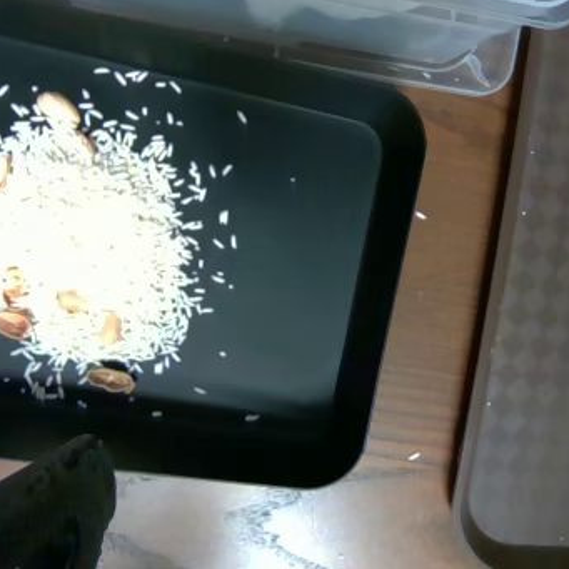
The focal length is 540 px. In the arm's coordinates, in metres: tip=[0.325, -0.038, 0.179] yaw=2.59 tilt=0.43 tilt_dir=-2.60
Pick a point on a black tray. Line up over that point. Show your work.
Black tray: at (322, 151)
Going straight down, the gripper lands at: (270, 308)
Error right in the picture ≈ 0.026 m
Error up in the picture ≈ 0.080 m
Picture right, in the arm's axes = (cos(yaw), sin(yaw)) = (cos(2.59), sin(2.59)) = (-0.852, 0.524)
Picture up, in the arm's axes = (-sin(yaw), cos(yaw)) = (-0.524, -0.852)
Move = error right · picture right + error up · picture up = 0.026 · (-0.852, 0.524) + 0.080 · (-0.524, -0.852) = (-0.064, -0.055) m
Goal = tip + move = (0.325, -0.038) + (-0.064, -0.055) = (0.261, -0.093) m
Length of the move = √((-0.064)² + (-0.055)²) = 0.084 m
Lined up already (within 0.02 m)? 0.084 ≥ 0.02, so no
